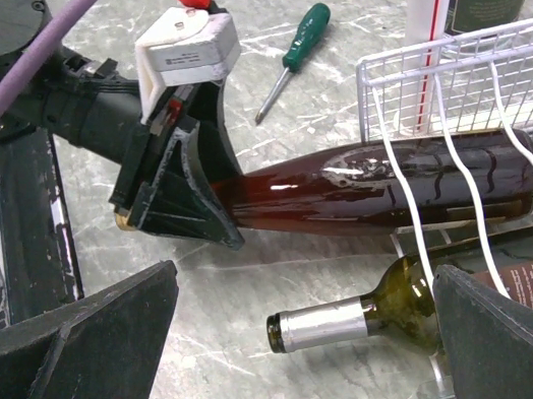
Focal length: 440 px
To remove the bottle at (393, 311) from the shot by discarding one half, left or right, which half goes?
Right
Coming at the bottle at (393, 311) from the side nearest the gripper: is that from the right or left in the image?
Left
